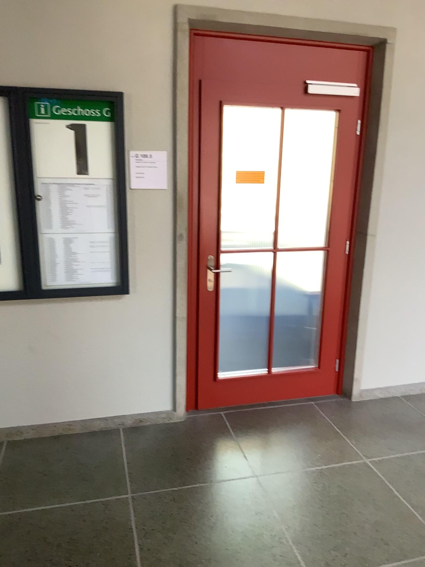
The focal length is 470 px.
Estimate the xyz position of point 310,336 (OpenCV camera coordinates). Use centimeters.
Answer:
(70, 42, 337)

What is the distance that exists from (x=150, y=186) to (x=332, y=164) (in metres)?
1.20

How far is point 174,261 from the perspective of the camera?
286 centimetres

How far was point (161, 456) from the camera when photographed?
2701 mm

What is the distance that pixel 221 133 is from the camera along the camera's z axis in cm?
283

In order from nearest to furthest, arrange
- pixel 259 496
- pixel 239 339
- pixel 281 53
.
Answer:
1. pixel 259 496
2. pixel 281 53
3. pixel 239 339

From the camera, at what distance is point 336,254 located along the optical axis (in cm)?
326

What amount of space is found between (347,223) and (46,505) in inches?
96.2

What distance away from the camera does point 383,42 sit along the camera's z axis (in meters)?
2.90

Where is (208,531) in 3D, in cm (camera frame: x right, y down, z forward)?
(-2, 116, 216)

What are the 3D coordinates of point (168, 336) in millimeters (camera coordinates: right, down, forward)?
(-274, 375, 2984)

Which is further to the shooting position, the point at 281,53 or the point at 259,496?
the point at 281,53

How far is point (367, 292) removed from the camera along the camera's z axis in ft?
10.9

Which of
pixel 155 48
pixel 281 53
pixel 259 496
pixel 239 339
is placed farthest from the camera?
pixel 239 339

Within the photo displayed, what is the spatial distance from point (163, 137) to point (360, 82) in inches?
52.7

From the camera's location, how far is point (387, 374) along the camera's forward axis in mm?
3494

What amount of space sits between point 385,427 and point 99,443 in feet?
5.93

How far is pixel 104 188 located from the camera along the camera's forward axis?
106 inches

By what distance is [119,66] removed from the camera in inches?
100

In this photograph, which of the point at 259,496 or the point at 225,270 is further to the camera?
the point at 225,270

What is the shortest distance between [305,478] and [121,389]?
1223 millimetres

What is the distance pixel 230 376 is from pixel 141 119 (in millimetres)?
1739
